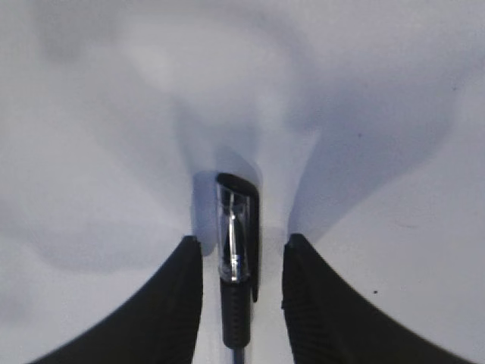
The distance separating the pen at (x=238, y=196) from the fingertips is 2 centimeters.
